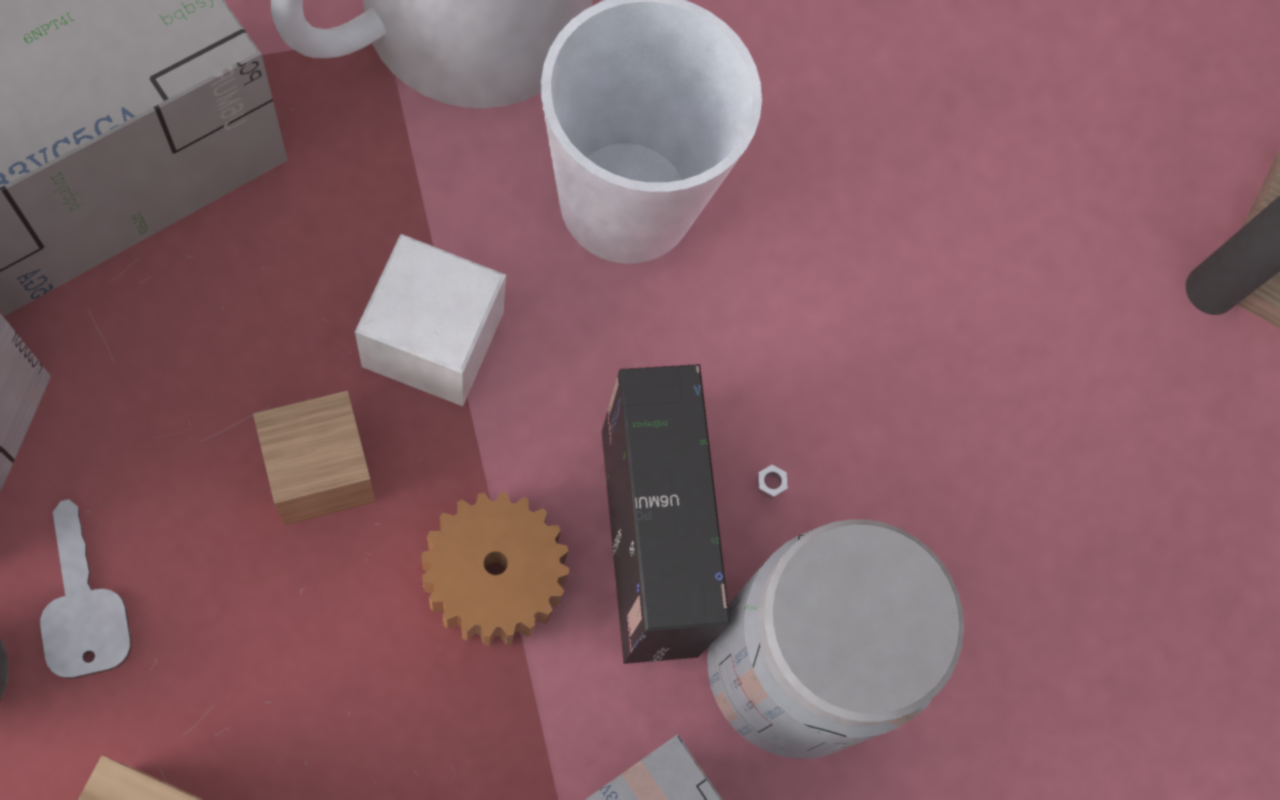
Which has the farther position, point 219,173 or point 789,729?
point 219,173

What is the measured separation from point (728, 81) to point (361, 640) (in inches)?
8.54

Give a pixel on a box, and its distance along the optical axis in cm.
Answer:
[663, 515], 45.4 cm

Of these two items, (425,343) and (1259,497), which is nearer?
(425,343)

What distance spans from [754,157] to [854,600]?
206 mm

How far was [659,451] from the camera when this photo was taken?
46.0 cm

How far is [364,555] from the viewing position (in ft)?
1.671

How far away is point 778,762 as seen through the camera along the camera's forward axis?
19.82 inches

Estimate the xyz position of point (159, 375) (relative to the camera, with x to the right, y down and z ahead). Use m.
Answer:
(-0.162, -0.008, 0.521)

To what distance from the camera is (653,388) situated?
465 mm

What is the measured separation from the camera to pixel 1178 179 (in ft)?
1.921

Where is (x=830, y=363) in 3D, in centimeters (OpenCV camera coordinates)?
(6.7, -1.3, 54.8)

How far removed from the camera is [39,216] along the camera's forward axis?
48.1cm

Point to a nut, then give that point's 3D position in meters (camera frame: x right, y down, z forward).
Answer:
(775, 473), at (0.046, 0.025, 0.529)

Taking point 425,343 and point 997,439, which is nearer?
point 425,343

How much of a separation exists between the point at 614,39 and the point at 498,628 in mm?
194

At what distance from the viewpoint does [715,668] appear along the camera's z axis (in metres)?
0.489

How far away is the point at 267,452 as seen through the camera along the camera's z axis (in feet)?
1.593

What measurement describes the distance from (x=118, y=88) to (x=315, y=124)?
0.095 metres
